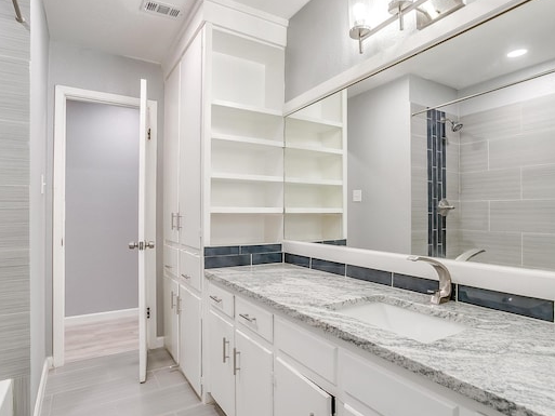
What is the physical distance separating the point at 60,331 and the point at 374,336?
9.02 feet

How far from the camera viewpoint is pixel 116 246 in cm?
403

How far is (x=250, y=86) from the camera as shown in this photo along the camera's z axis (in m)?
2.52

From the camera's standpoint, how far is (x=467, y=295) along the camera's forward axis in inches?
48.9

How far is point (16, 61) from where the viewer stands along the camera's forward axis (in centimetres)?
160

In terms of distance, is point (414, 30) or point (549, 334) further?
point (414, 30)

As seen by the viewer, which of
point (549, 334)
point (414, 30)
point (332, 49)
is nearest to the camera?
point (549, 334)

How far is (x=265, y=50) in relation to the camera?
8.01 feet

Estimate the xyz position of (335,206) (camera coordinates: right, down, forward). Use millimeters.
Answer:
(350, -4, 2000)

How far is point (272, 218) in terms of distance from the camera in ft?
8.26

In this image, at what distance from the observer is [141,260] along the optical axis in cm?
237

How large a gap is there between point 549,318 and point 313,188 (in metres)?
1.43

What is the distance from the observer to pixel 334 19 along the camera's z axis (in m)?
2.00

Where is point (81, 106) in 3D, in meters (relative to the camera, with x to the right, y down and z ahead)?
(-2.18, -1.13, 3.90)

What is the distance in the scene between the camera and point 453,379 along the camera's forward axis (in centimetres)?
70

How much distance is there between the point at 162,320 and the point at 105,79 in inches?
85.8

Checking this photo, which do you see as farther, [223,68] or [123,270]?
[123,270]

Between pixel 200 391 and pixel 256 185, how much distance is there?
1.44m

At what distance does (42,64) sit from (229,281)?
1.91 m

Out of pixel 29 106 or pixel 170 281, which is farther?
pixel 170 281

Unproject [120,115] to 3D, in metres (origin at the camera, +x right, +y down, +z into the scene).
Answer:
(-1.82, -1.08, 4.06)

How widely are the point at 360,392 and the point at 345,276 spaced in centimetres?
89

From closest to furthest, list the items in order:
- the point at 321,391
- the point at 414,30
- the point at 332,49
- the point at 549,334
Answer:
the point at 549,334
the point at 321,391
the point at 414,30
the point at 332,49
